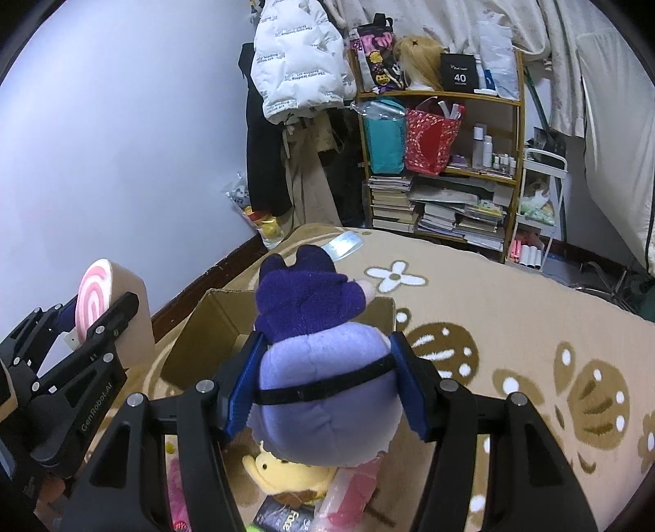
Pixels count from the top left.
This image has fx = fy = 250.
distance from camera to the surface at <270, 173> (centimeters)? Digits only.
102.3
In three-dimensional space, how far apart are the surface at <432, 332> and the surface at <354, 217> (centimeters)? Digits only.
99.0
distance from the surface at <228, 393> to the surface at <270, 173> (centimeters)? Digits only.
108.3
